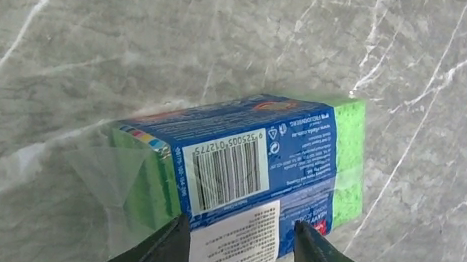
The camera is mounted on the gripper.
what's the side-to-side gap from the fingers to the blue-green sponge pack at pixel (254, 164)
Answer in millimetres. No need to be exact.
right 5 mm
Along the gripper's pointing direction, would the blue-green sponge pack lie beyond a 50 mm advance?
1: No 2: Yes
1
